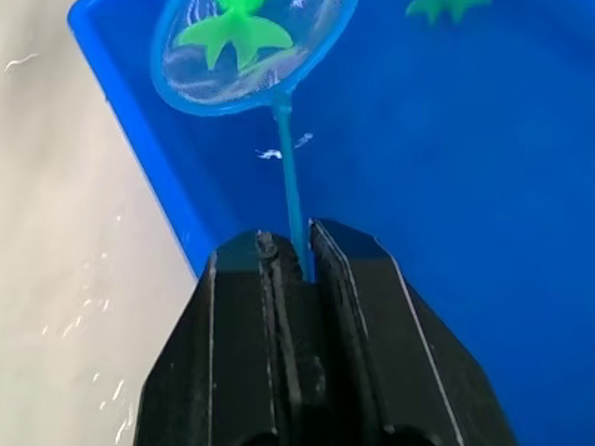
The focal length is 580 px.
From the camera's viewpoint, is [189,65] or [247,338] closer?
[247,338]

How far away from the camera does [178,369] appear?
0.062 m

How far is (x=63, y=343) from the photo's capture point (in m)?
0.289

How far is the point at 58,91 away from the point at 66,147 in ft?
0.175

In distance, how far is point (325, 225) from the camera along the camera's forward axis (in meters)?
0.085

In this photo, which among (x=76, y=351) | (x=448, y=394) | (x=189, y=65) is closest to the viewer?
(x=448, y=394)

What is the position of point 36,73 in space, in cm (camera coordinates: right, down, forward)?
(-18.6, -10.7, 39.4)

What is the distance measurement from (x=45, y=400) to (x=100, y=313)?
0.049 m

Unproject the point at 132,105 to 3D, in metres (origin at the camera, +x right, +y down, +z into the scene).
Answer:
(-0.065, -0.046, 0.223)

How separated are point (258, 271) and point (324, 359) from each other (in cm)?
1.3

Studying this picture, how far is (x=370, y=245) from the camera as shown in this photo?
7.8cm

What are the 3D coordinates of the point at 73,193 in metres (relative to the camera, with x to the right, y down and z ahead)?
(-0.131, -0.017, 0.329)

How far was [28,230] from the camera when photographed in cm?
32.9

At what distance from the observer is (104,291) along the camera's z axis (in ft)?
0.959

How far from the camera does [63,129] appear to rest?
1.171ft

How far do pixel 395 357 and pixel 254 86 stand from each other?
12.8cm

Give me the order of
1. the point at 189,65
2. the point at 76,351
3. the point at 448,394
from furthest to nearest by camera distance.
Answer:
the point at 76,351
the point at 189,65
the point at 448,394

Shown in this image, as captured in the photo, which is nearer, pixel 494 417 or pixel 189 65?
pixel 494 417

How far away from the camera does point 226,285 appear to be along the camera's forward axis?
0.229 feet

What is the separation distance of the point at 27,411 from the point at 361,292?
267mm

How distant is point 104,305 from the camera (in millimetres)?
289
